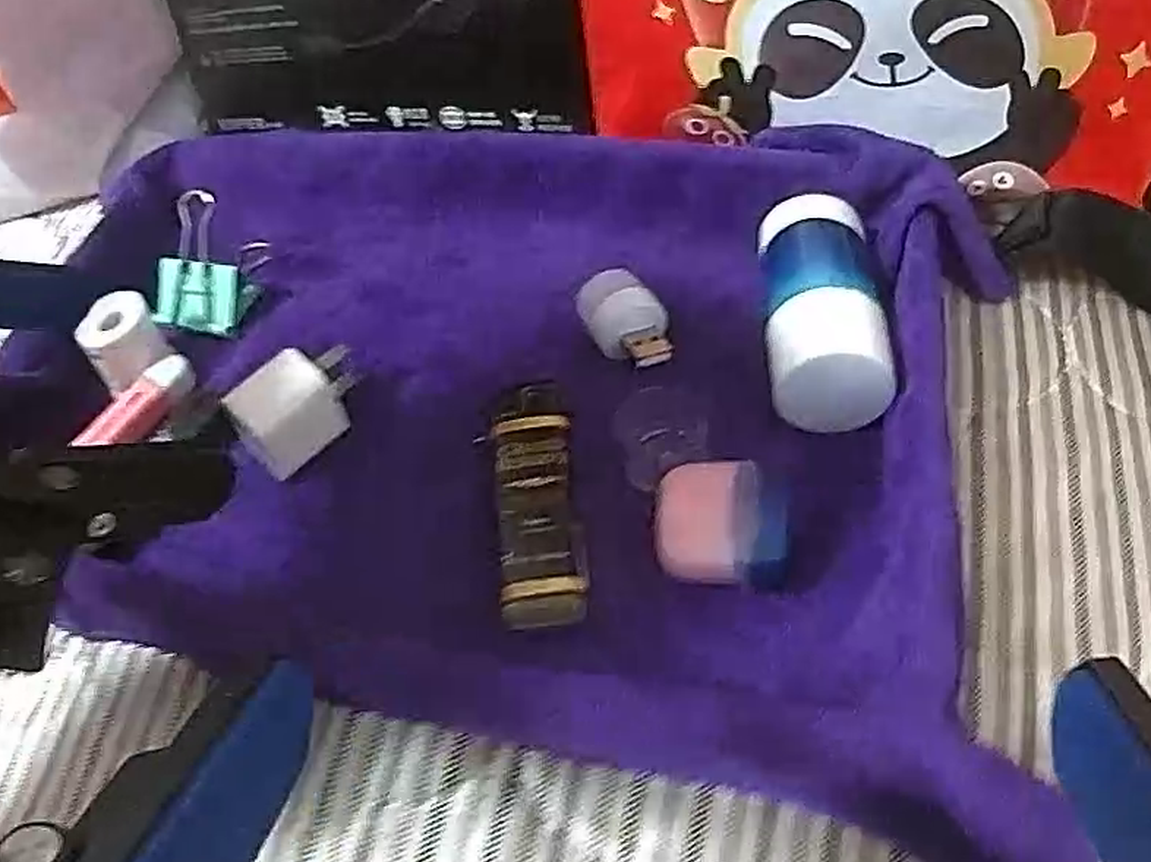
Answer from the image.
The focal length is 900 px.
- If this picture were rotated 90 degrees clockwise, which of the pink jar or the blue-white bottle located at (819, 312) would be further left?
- the pink jar
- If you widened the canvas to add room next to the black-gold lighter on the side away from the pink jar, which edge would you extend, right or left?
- left
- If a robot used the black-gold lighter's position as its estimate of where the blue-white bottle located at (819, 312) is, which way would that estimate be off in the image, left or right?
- left
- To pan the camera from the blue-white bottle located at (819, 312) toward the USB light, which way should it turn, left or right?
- left
